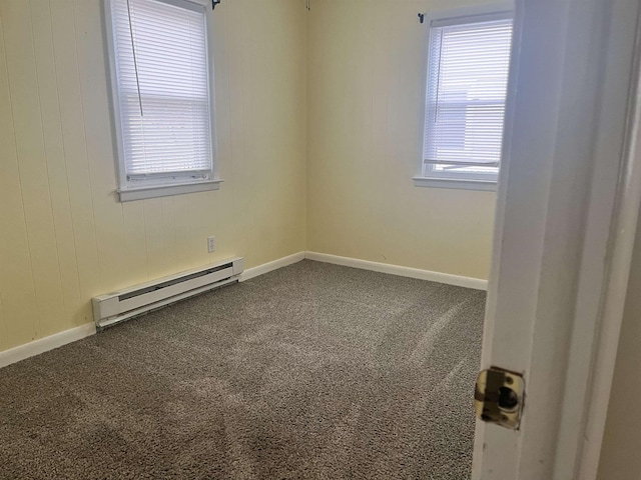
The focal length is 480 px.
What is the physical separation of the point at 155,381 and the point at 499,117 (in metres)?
2.94

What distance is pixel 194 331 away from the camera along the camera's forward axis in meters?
2.98

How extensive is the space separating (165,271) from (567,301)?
3.28 metres

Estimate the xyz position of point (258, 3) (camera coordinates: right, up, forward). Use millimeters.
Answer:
(-496, 1906, 3844)

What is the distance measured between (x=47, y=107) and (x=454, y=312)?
9.24 feet

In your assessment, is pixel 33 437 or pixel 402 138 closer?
pixel 33 437

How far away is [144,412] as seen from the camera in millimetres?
2121

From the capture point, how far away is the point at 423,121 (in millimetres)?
3906

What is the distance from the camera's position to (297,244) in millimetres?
4707

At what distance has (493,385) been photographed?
1.64 feet

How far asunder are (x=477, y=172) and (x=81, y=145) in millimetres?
2815

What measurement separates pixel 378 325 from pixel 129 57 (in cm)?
231

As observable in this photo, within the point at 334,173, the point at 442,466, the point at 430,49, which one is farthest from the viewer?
the point at 334,173

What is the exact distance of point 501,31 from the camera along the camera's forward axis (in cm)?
346

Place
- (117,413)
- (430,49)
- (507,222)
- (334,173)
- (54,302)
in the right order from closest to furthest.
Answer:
(507,222) → (117,413) → (54,302) → (430,49) → (334,173)

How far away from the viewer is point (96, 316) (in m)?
2.95

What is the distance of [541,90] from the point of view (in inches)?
16.3

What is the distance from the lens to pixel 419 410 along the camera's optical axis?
7.04ft

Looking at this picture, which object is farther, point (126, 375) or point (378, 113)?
point (378, 113)

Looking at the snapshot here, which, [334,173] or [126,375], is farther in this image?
[334,173]

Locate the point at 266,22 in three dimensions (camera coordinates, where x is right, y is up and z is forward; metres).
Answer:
(-0.44, 1.80, 3.95)

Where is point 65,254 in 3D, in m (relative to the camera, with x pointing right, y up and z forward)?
(-1.49, -0.08, 2.79)

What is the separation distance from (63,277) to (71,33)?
1384mm
